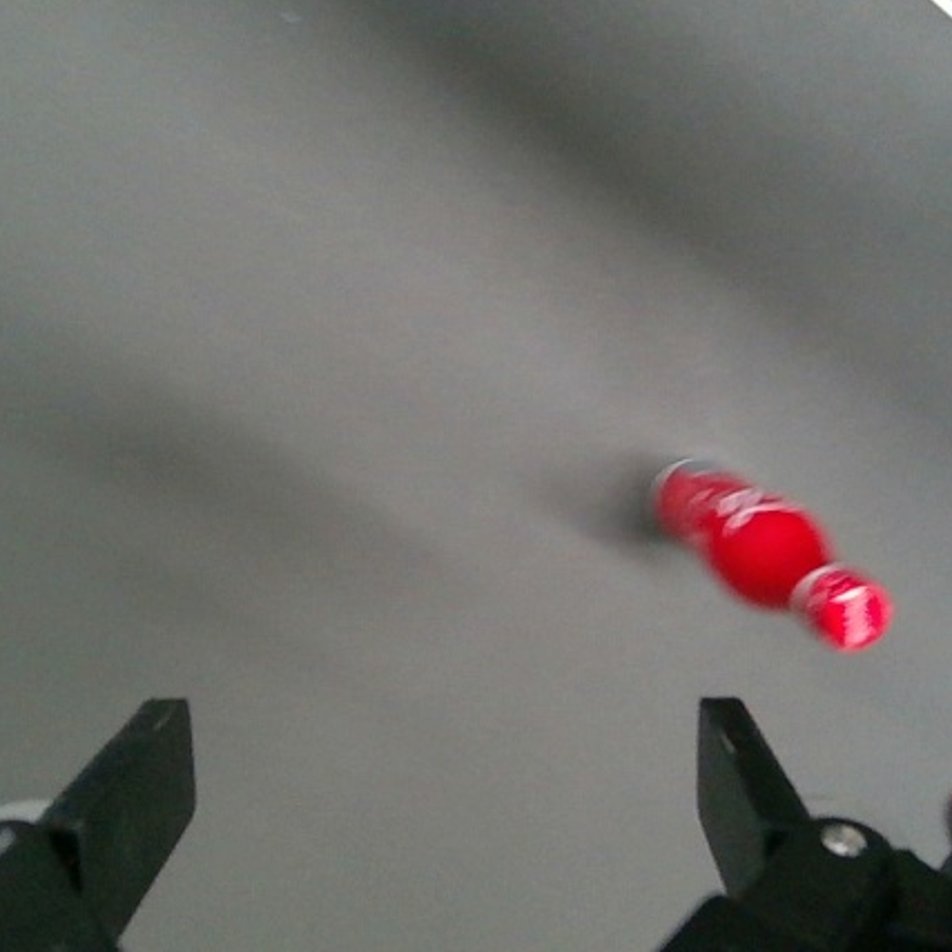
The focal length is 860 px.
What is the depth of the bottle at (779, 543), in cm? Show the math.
Real size ≈ 4.8 cm
Endpoints: (735, 593), (807, 513)
Size in pixels = √((807 − 735)² + (593 − 513)²) = 108 px
Distance = focal length × real size / size in pixels = 860 × 4.8 / 108 = 38.2 cm
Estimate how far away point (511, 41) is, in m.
0.463
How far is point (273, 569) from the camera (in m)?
0.485
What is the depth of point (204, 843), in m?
0.501
